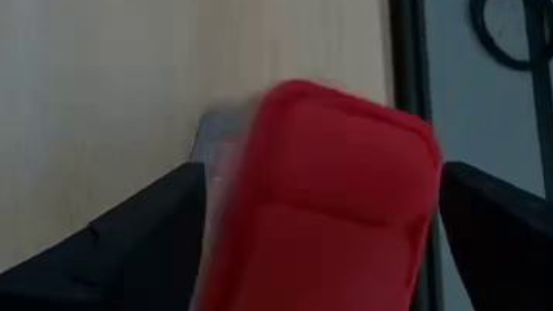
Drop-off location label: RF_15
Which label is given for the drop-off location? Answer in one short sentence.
The drop-off location label is RF_15.
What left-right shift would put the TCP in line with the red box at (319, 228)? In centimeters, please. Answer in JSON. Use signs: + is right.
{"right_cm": -0.3}
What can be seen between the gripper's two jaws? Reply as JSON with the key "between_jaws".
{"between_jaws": "a red object with rounded corners and a raised edge"}
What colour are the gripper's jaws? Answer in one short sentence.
The gripper's jaws are black.
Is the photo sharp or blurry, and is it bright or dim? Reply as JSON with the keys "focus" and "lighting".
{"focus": "blurry", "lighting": "dim"}
